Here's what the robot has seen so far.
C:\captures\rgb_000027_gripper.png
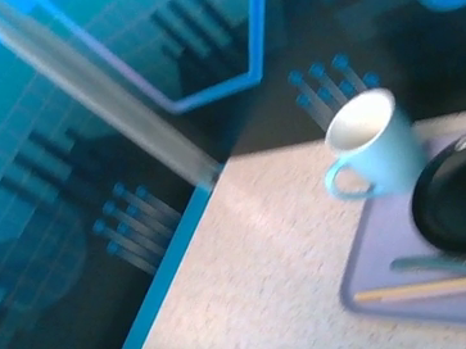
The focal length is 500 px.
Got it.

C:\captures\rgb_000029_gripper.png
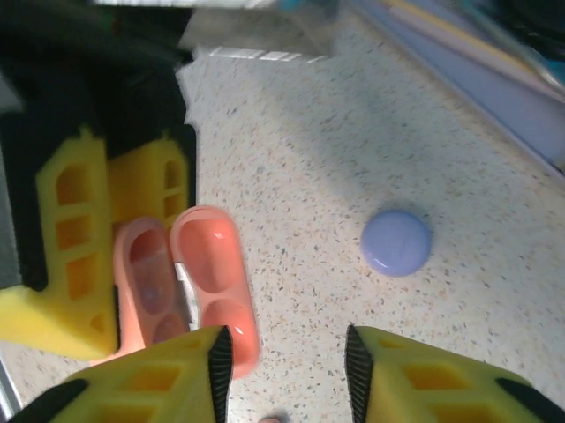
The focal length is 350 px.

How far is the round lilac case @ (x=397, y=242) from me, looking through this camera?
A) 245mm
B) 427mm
A
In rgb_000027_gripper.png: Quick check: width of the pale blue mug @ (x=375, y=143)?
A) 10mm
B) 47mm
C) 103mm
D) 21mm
C
